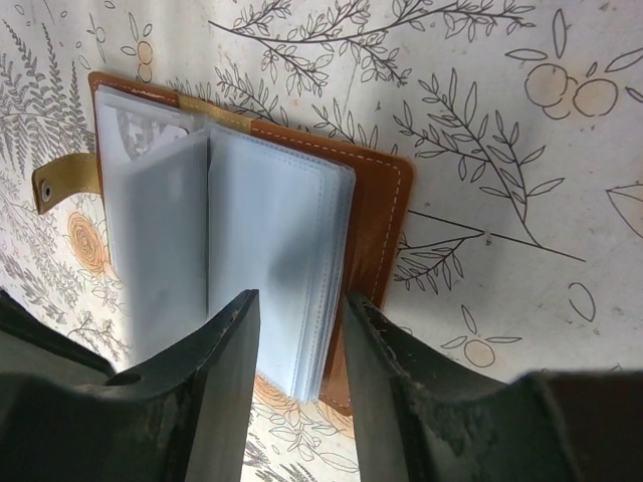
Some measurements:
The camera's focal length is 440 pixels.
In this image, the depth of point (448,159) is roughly 12.0 cm.
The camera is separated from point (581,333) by 11.5 cm.
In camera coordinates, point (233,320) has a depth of 10.9 cm.
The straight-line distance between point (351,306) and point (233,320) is 3.6 cm.
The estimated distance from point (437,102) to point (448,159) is 1.5 cm.
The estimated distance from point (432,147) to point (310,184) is 3.8 cm.
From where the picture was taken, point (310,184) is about 13.6 cm away.
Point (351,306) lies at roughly 12.7 cm from the camera.
